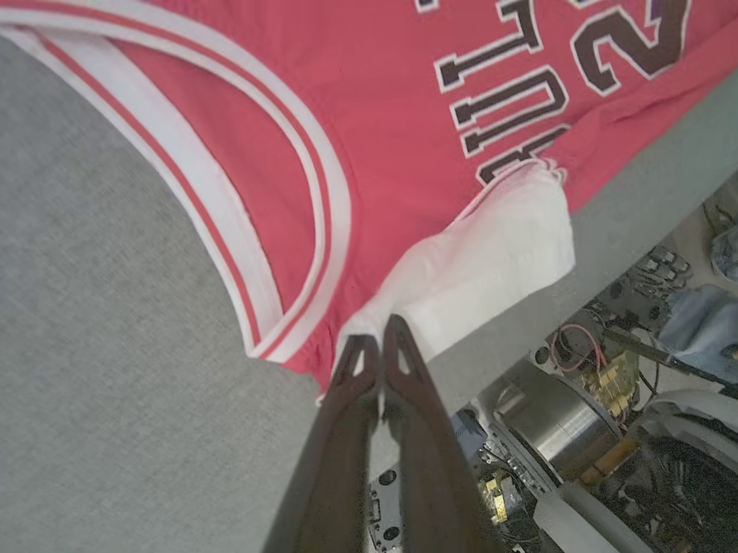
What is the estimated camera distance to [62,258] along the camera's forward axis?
15.6cm

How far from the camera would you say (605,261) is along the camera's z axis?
0.864 ft

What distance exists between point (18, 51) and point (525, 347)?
0.307 meters

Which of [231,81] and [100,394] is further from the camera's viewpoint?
[100,394]

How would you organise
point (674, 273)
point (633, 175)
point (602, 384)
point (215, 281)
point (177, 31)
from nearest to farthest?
point (177, 31), point (215, 281), point (633, 175), point (674, 273), point (602, 384)

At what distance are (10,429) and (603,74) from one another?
0.345 metres

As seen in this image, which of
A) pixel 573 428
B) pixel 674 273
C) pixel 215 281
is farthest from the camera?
pixel 674 273

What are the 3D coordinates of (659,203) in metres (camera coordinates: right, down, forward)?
(0.207, -0.053, 0.259)

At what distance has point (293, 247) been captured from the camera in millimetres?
178

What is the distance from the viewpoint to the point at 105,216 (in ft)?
0.514

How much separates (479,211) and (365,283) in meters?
0.067

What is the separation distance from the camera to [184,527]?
0.213 metres

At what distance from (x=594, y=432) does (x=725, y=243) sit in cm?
63.6

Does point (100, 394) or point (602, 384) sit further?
point (602, 384)

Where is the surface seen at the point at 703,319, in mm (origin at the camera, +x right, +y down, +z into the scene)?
(618, 79, 654)

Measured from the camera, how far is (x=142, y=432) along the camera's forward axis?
0.613ft

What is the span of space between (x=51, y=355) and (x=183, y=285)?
66mm

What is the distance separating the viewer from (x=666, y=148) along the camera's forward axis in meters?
0.240

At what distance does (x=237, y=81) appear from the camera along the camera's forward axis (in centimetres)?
15.3

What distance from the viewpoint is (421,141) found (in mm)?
180

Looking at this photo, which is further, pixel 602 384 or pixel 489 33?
pixel 602 384

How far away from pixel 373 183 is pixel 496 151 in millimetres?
68

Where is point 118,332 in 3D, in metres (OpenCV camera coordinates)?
(-0.113, 0.026, 0.170)
